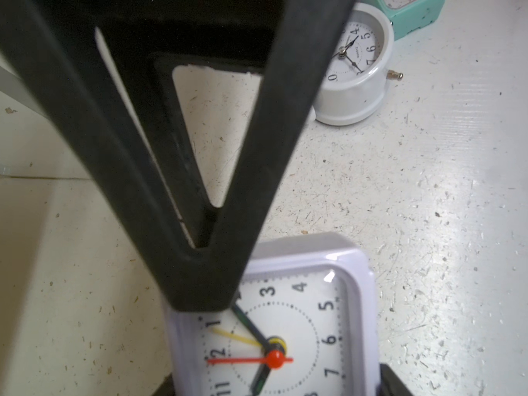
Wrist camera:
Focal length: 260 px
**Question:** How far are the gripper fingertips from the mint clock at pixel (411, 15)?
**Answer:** My estimate: 302 mm.

